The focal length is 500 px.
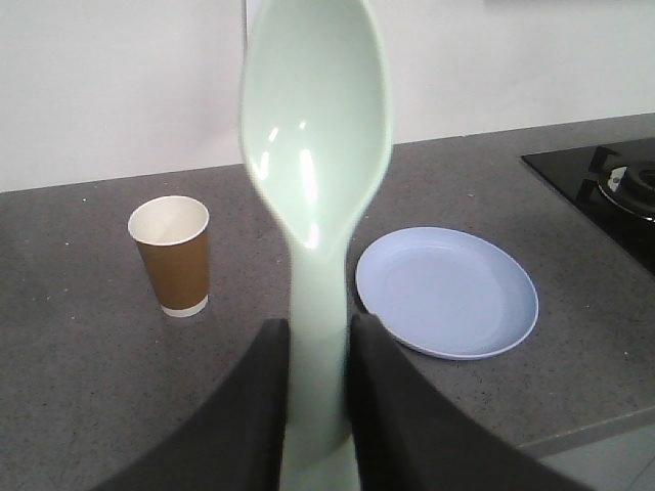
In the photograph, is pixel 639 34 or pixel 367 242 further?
pixel 639 34

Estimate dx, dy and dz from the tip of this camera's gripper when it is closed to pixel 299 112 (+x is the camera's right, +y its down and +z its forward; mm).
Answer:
(-6, -58, 8)

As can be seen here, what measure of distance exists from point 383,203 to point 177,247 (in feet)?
1.238

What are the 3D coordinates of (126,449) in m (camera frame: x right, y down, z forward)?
(-0.186, 0.216, 0.487)

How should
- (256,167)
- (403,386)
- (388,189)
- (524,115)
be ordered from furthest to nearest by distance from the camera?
(524,115), (388,189), (256,167), (403,386)

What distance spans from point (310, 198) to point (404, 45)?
80.4cm

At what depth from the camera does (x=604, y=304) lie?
25.54 inches

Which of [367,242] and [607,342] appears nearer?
[607,342]

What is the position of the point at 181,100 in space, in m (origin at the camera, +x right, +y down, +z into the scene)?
(-0.222, -0.195, 0.807)

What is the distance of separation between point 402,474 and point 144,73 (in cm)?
79.8

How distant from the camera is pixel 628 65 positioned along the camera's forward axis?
1001 millimetres

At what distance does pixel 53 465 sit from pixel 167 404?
111mm

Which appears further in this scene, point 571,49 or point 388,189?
point 571,49

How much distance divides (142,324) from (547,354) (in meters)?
0.471

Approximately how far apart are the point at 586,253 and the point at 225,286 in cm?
50.5

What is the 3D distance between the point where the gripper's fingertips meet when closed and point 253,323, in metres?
0.505

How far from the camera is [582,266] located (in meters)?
0.703

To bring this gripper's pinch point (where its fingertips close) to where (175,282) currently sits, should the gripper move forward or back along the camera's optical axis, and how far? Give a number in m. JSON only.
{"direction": "forward", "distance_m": 0.452}

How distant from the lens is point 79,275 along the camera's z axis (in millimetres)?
670

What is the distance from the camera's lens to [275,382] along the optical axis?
88 mm

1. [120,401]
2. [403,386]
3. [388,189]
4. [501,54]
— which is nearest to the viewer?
[403,386]

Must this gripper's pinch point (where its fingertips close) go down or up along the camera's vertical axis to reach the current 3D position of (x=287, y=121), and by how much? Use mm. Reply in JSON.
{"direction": "up", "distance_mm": 56}

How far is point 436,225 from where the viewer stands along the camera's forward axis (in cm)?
76.9

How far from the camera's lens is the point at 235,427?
7.4cm

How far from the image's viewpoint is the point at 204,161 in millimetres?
881

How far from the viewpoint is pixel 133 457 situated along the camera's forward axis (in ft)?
1.576

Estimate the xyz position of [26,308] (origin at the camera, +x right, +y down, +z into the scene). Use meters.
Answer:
(-0.362, 0.104, 0.623)
